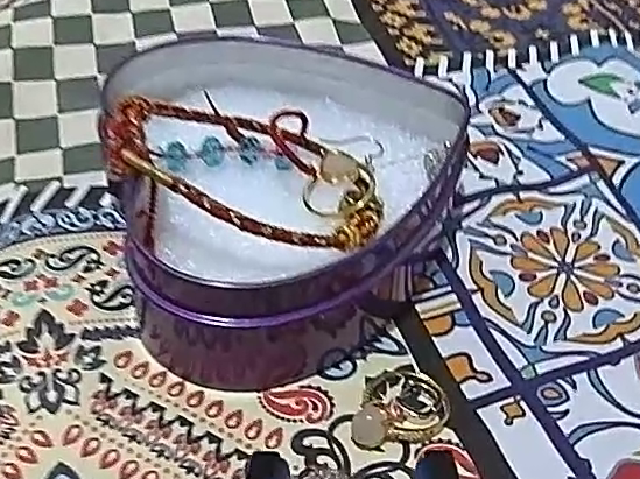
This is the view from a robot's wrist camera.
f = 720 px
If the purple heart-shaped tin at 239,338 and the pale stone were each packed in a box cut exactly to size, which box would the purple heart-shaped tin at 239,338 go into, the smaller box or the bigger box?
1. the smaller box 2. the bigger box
2
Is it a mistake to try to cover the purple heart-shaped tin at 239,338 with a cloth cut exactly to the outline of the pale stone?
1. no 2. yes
2
